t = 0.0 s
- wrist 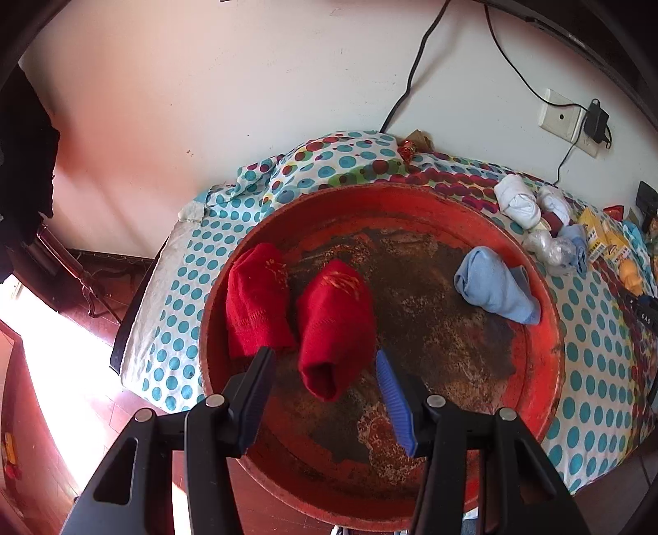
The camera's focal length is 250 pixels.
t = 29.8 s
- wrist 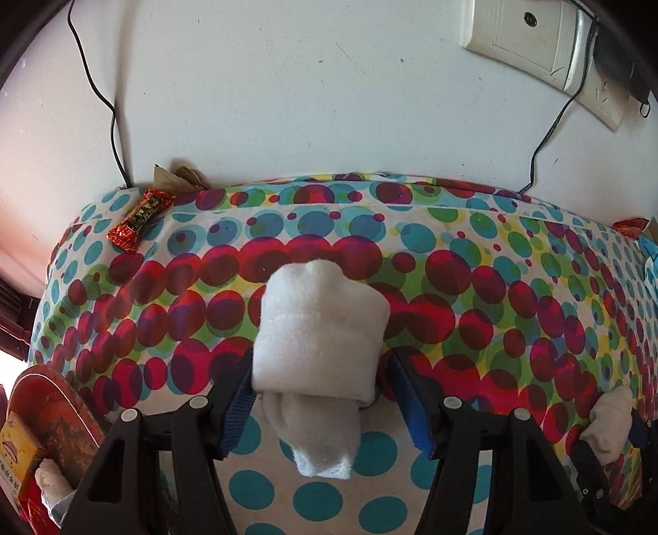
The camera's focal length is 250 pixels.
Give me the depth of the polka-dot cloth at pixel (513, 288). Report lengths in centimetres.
13.2
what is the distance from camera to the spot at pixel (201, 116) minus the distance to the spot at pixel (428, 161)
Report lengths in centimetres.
-2.8
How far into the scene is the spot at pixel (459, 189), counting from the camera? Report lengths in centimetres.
17.0
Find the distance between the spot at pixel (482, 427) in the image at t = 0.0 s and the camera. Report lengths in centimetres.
6.2
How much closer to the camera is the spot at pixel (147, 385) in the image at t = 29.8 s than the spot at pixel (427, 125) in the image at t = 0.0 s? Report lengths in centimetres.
22.6
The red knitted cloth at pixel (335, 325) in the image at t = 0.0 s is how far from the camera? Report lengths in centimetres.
16.0
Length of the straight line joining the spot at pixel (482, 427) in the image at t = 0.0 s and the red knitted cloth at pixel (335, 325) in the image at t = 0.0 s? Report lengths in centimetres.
11.0
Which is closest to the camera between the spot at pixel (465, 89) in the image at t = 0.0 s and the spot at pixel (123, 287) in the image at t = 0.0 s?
spot at pixel (465, 89) in the image at t = 0.0 s
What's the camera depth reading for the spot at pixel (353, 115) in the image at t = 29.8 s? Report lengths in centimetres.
13.9
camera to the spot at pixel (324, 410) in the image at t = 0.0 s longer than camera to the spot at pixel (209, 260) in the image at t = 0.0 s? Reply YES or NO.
NO
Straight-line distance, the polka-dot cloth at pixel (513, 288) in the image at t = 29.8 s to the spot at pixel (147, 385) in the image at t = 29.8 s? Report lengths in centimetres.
24.2
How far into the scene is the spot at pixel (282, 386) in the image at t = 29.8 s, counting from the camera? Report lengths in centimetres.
7.7
